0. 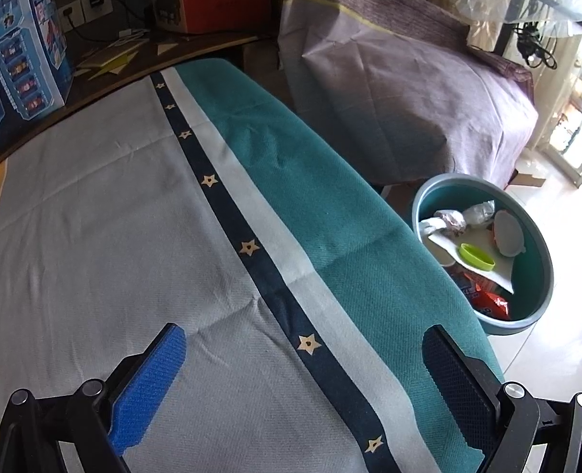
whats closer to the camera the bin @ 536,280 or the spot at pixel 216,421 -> the spot at pixel 216,421
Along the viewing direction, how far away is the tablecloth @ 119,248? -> 236 millimetres
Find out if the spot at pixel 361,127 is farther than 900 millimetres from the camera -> no
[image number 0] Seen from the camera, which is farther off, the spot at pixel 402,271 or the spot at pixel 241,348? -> the spot at pixel 402,271
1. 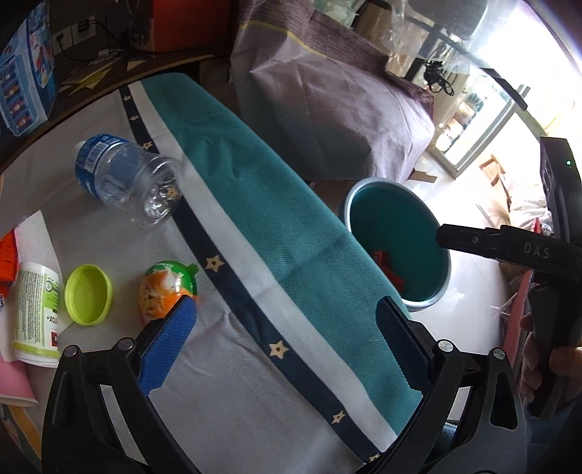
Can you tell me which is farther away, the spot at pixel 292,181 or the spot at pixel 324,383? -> the spot at pixel 292,181
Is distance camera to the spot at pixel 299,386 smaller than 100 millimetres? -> no
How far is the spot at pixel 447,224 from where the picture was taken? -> 138 millimetres
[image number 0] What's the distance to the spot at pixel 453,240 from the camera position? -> 366 millimetres
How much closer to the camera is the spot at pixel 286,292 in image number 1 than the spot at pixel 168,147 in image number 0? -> 124 millimetres
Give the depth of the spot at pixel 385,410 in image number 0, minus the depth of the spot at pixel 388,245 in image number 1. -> -306 millimetres
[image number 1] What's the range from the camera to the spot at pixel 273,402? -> 141 millimetres
